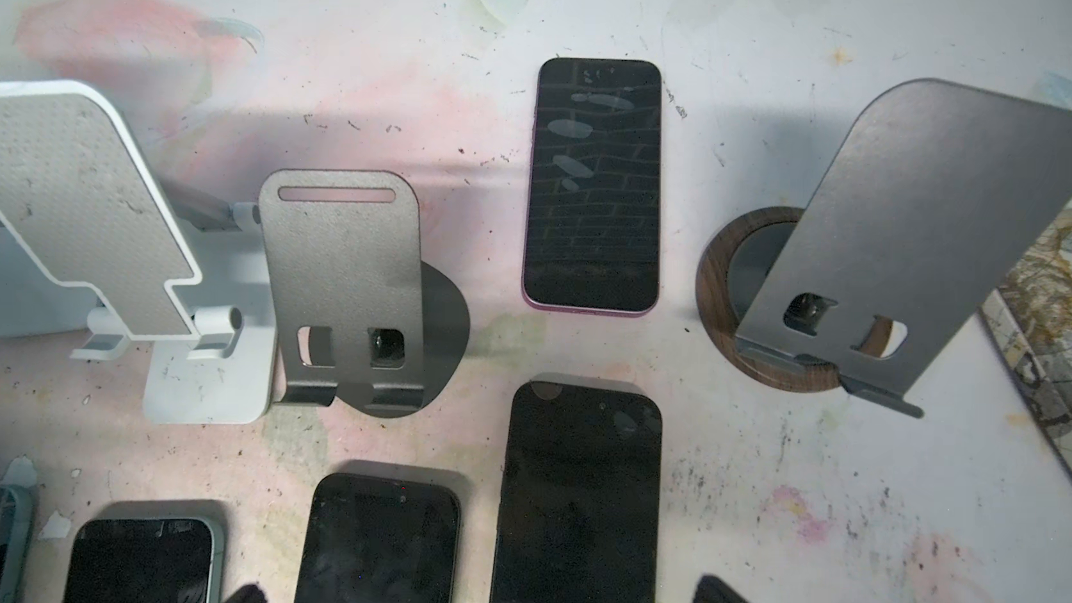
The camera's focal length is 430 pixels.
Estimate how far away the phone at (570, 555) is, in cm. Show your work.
True size ≈ 7.1 cm
Endpoints: (496, 551), (655, 560)
Size in pixels = sqrt((655 - 496)^2 + (560 - 551)^2) = 159 px
Depth = focal length * true size / size in pixels = 430 * 7.1 / 159 = 19.2 cm
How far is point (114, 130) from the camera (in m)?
0.14
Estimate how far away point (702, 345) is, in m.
0.22
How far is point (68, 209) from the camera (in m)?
0.16
